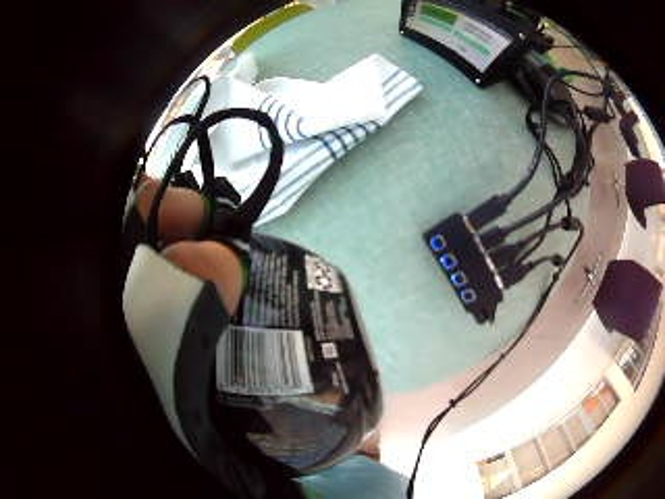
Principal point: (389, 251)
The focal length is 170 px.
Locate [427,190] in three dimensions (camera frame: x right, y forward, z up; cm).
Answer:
(3.4, 14.7, 5.6)

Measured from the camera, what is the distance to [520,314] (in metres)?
0.186

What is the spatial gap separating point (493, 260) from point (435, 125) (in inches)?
5.26

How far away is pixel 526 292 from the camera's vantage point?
0.176m

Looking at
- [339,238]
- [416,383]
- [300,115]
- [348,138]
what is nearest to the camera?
[300,115]

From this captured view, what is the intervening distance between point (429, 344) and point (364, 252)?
5.63 inches

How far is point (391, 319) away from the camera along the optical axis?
185 mm

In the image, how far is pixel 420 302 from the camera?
178 millimetres

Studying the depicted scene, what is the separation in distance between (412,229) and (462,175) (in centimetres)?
7.2

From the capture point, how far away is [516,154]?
0.130 metres

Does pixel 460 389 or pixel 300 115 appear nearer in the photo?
pixel 300 115

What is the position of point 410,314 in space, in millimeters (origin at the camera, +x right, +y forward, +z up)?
(23, 182, -71)

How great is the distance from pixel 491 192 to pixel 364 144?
13.1 centimetres

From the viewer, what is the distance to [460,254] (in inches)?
5.16

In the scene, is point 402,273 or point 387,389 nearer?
point 402,273

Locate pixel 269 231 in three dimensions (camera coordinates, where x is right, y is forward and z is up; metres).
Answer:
(-0.140, 0.164, 0.023)

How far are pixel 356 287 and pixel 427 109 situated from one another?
0.197 meters

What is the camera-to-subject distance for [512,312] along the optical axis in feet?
0.605

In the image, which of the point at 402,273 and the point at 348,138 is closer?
the point at 348,138

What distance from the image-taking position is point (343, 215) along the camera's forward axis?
156 mm

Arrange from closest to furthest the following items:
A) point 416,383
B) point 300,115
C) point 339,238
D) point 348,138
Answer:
point 300,115
point 348,138
point 339,238
point 416,383

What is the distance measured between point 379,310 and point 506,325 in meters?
0.181

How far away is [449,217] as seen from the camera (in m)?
0.128
